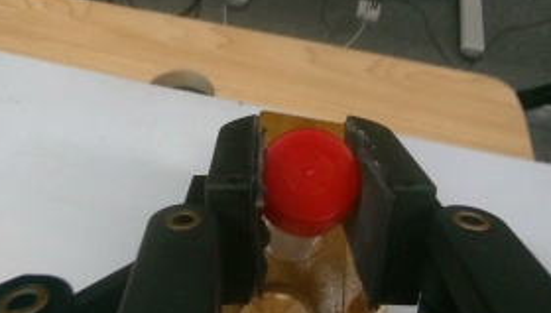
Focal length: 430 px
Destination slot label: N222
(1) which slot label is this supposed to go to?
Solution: It should go to slot N222.
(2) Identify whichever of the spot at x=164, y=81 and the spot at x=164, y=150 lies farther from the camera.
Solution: the spot at x=164, y=81
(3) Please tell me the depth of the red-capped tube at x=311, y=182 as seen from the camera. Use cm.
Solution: around 8 cm
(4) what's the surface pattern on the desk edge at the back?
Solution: It has a light wood-grain finish.
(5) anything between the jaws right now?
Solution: A round red cap
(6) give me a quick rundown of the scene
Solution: Two black gripper jaws are around a red-capped clear container, with a brown wooden piece beneath it. Behind that is a white surface and a light wood desk edge with a round cutout. Some cables are on the grey floor in the background.
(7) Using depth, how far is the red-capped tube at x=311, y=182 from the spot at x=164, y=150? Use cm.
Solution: around 19 cm
